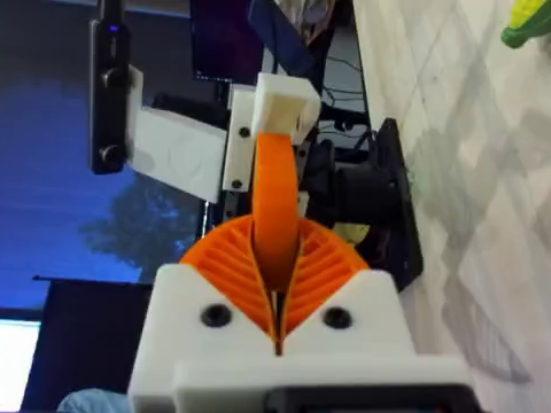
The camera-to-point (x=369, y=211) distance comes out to forty-five centimetres.
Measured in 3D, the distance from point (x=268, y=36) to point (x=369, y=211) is seventy-one centimetres.
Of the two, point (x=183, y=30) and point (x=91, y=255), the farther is point (x=183, y=30).
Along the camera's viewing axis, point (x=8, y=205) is two hundred forty-six centimetres out.
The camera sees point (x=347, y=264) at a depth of fourteen centimetres.
